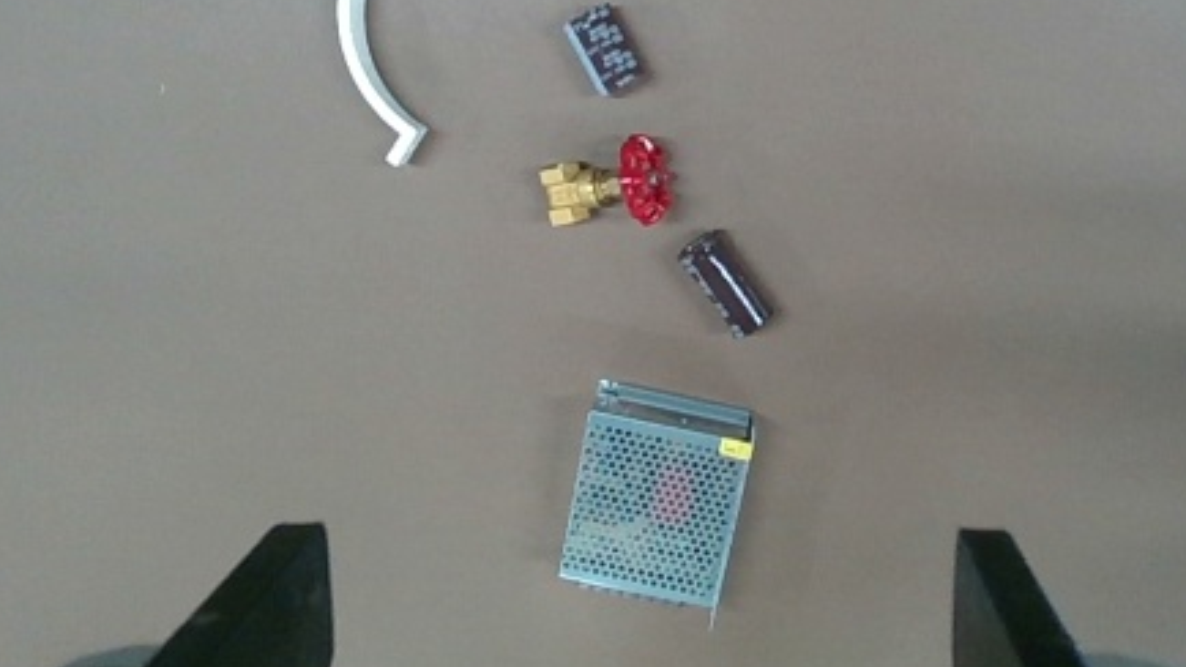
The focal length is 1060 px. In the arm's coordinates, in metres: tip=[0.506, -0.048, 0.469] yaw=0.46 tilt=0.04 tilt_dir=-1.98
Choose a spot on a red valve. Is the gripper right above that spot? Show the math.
Red valve: pixel (649, 181)
Where the gripper would land: (719, 197)
Gap right in the picture ≈ -0.039 m
Gap up in the picture ≈ 0.015 m
Picture right, in the arm's axes = (cos(yaw), sin(yaw)) = (cos(0.46), sin(0.46)) = (0.896, 0.444)
Picture up, in the arm's axes = (-sin(yaw), cos(yaw)) = (-0.444, 0.896)
Move = gap right × picture right + gap up × picture up = -0.039 × (0.896, 0.444) + 0.015 × (-0.444, 0.896) = (-0.042, -0.004) m
Goal = tip + move = (0.506, -0.048) + (-0.042, -0.004) = (0.464, -0.052) m
Length of the move = √((-0.042)² + (-0.004)²) = 0.042 m
Lined up (within 0.02 m)? 0.042 ≥ 0.02, so no
